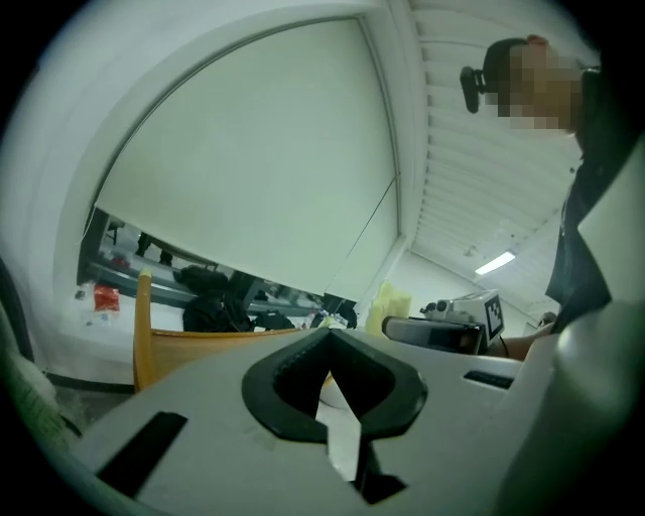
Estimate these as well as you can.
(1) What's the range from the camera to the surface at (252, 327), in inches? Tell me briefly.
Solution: The surface at (252, 327) appears at a camera distance of 34.3 inches.
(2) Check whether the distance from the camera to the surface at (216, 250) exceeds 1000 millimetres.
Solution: nope
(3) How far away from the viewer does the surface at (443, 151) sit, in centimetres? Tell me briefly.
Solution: Seen from the camera, the surface at (443, 151) lies at a depth of 131.7 centimetres.
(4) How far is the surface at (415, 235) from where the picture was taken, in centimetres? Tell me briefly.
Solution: From the viewpoint of this photo, the surface at (415, 235) is 331.4 centimetres away.
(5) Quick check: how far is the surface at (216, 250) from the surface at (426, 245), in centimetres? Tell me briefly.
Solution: The distance from the surface at (216, 250) to the surface at (426, 245) is 405.2 centimetres.
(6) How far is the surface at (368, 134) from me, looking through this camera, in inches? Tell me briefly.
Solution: Looking through the camera, the surface at (368, 134) is about 40.4 inches away.
